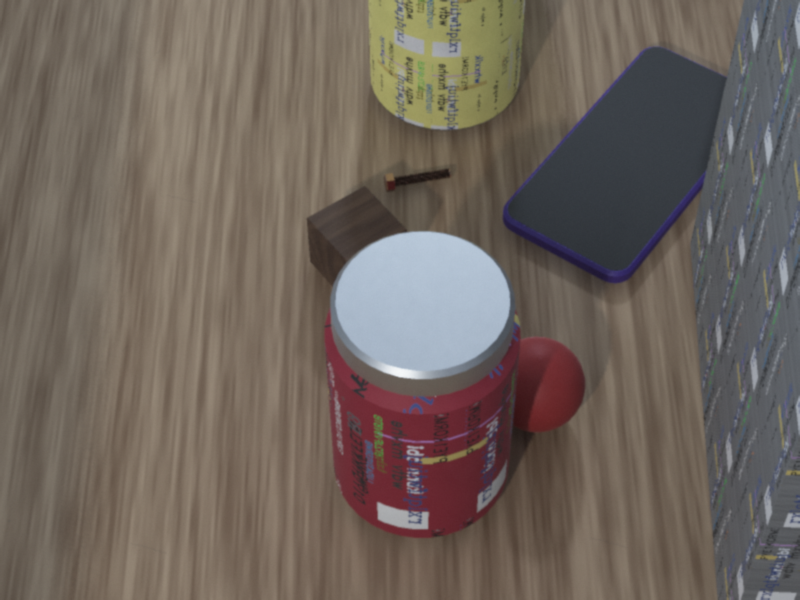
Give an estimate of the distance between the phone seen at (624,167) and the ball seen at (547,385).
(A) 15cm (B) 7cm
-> (A)
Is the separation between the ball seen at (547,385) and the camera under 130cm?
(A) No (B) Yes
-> (B)
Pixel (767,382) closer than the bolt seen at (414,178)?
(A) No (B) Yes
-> (B)
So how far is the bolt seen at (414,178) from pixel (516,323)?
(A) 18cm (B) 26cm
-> (A)
